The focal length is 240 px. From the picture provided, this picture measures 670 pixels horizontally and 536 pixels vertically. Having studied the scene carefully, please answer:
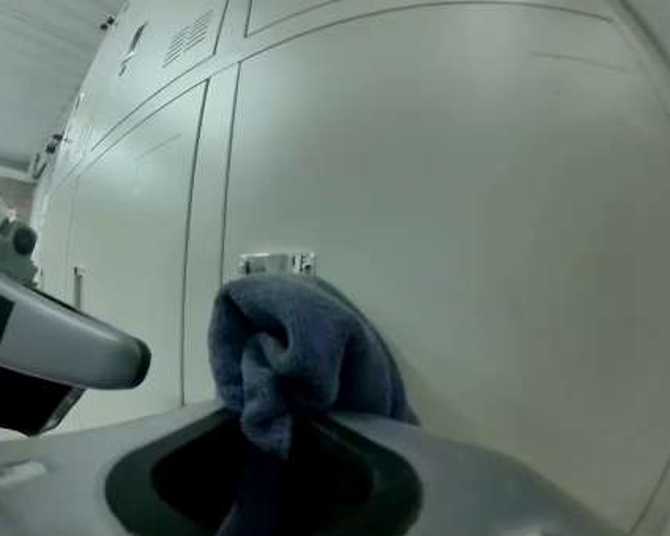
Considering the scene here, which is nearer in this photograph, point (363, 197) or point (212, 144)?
point (363, 197)

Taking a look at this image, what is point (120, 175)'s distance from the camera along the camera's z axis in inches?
6.77

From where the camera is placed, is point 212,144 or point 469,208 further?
point 212,144

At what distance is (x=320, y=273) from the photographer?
0.108 meters

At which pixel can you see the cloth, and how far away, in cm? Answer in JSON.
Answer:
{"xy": [295, 339], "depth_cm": 7.7}

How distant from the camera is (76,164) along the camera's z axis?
0.786 feet

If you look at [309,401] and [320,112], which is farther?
[320,112]

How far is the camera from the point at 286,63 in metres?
0.124

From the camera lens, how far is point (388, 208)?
102 millimetres

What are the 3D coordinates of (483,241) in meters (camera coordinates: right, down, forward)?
(0.059, -0.010, 0.091)

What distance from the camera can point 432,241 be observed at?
0.097m

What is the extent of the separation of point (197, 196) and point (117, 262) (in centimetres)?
11.9

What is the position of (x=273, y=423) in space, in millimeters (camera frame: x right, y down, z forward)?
(-19, 56, 73)

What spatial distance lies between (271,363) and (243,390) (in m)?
0.017

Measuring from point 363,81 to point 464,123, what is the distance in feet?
0.179

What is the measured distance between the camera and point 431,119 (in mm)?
100

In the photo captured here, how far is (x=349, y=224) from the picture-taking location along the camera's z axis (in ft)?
0.348

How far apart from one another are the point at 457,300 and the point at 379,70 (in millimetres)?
117
